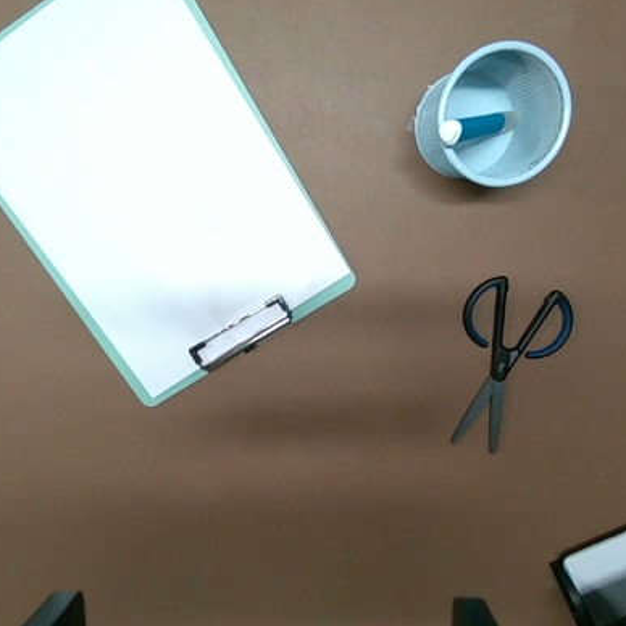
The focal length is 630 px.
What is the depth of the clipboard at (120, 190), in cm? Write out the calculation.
Physical size ≈ 22.2 cm
Endpoints: (29, 246), (257, 108)
Size in the image = sqrt((257 - 29)^2 + (246 - 108)^2) = 267 px
Distance = focal length * physical size / size in the image = 630 * 22.2 / 267 = 52.4 cm
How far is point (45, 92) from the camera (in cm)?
49.0
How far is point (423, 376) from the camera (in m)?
0.566
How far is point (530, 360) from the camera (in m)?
0.563
